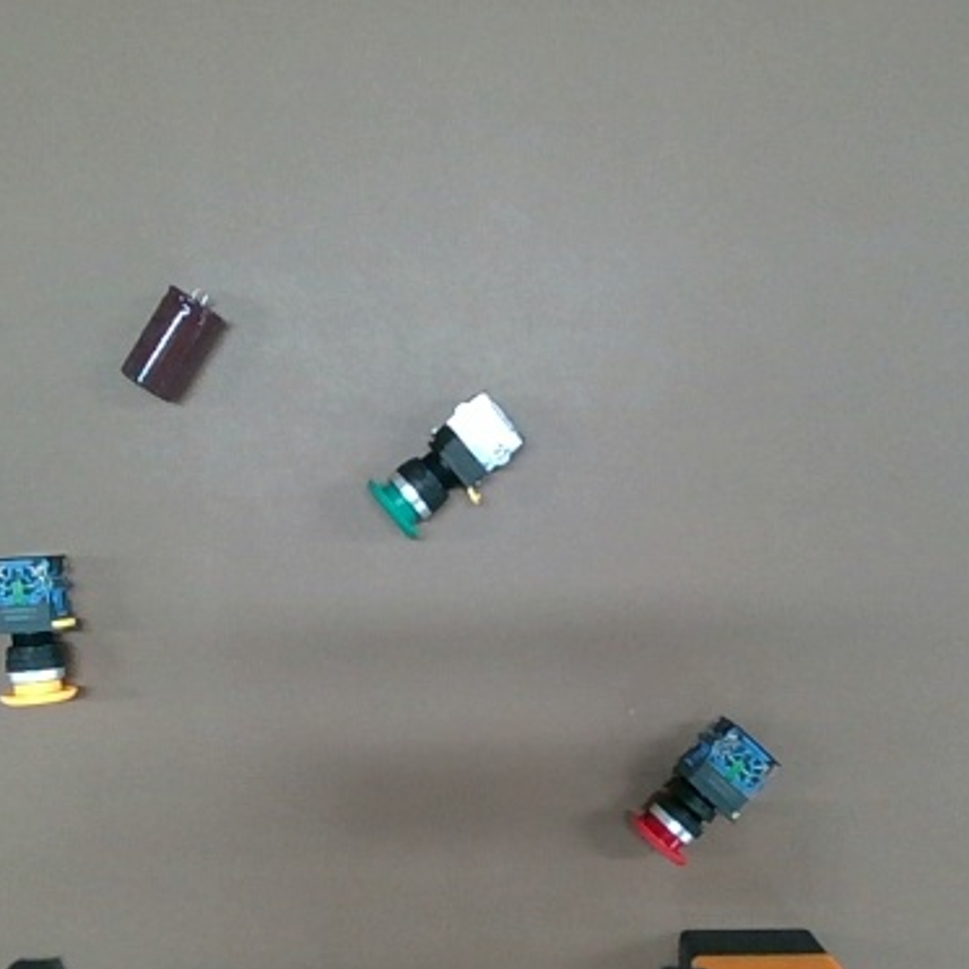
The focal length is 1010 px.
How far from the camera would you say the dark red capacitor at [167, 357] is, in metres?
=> 0.501 metres
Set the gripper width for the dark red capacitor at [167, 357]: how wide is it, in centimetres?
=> 3.2 centimetres
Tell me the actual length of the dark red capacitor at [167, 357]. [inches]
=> 2.1 inches
